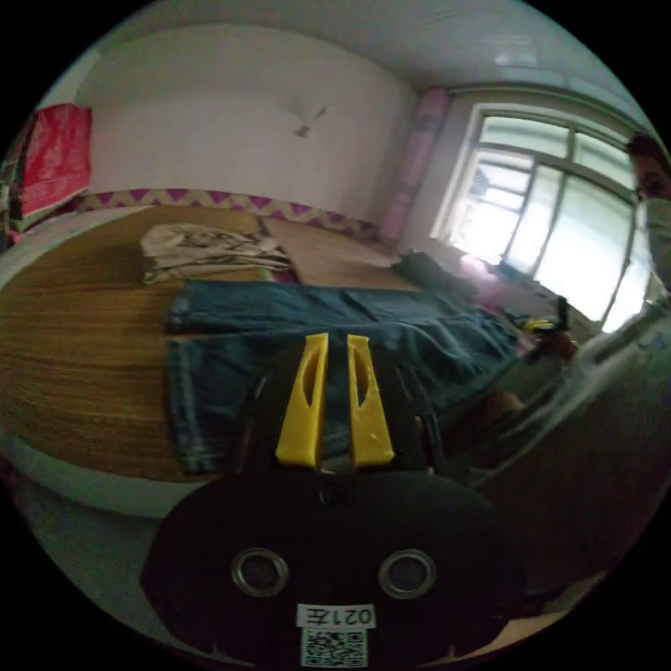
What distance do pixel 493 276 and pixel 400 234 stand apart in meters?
1.259

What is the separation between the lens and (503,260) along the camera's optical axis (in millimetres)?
1428

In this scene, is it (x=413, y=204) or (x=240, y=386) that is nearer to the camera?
(x=240, y=386)

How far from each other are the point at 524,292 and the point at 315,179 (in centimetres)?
224.7

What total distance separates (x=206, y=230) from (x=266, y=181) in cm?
158.5

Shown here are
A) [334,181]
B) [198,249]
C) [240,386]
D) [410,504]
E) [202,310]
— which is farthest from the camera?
[334,181]

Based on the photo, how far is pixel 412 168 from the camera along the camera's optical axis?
5.724 feet

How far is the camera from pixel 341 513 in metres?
0.041

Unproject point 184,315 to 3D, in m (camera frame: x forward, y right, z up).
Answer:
(0.297, -0.253, 0.032)

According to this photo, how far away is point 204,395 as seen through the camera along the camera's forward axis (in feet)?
0.687

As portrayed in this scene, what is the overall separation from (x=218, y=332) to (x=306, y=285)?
30.7 cm

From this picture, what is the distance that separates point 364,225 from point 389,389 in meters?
2.686

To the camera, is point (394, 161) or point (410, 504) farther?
point (394, 161)

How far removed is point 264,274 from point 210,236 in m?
0.296

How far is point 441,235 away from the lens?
1.893 meters

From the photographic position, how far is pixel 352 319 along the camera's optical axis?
1.571 feet

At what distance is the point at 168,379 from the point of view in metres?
0.204

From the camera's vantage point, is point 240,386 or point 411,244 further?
point 411,244

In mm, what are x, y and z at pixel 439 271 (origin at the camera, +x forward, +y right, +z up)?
(955, 524, 322)

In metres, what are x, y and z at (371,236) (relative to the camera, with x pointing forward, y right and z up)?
(2.450, 0.450, 1.253)

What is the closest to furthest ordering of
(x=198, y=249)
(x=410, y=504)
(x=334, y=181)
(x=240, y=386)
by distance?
(x=410, y=504) < (x=240, y=386) < (x=198, y=249) < (x=334, y=181)

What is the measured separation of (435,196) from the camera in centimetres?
177.2

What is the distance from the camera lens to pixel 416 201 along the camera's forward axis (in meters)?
1.952
